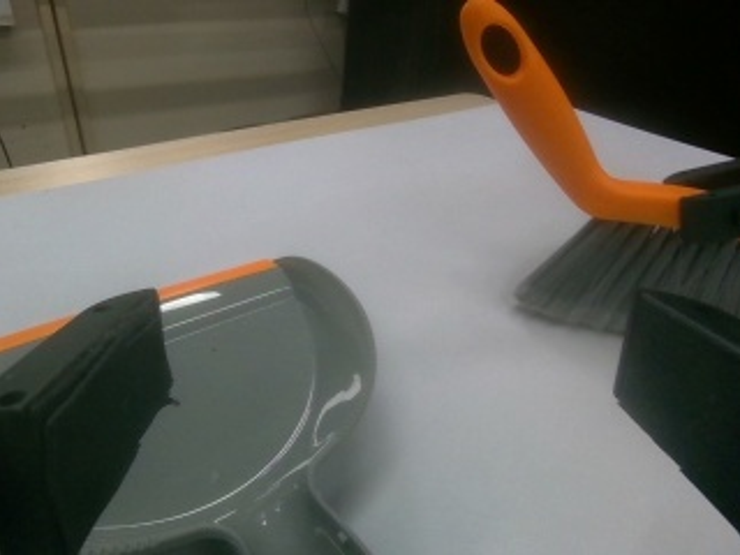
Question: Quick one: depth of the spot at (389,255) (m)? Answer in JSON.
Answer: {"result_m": 0.316}

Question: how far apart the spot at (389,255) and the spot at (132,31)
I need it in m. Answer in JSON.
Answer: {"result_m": 1.295}

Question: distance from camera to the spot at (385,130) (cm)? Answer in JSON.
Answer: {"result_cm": 50.7}

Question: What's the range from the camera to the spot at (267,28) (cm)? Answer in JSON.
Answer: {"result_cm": 147.9}

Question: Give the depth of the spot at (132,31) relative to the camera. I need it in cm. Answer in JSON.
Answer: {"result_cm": 126.0}

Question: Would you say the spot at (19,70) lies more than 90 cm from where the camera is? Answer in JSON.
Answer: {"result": true}

